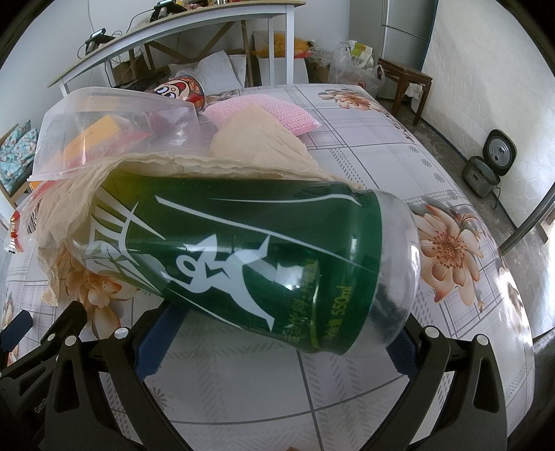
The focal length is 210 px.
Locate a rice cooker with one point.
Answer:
(489, 166)

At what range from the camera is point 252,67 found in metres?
1.239

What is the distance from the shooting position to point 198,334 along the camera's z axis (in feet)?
0.340

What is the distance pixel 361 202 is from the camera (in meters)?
0.064

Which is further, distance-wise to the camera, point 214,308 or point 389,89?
point 389,89

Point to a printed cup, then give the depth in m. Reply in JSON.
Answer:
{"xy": [183, 86], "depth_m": 0.213}

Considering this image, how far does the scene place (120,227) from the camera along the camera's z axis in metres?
0.069

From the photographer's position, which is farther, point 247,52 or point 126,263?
point 247,52

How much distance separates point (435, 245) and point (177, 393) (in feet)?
0.654

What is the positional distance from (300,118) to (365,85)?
1.456 meters

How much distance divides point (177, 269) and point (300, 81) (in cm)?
178.0

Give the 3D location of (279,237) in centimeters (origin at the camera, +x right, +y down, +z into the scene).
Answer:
(0.1, 0.2, 5.9)

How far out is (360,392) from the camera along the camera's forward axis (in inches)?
3.25

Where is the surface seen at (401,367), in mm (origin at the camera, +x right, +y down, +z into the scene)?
(50, 55, 62)

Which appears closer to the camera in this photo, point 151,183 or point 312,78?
point 151,183

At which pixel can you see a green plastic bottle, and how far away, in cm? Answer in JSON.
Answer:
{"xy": [242, 253], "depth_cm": 6.0}

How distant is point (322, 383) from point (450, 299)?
0.105 meters

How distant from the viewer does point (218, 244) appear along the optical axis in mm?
62

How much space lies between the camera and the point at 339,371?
9.1 centimetres

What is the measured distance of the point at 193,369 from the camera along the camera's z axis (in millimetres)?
92

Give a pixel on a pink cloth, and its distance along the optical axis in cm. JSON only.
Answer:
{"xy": [286, 114], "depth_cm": 19.8}
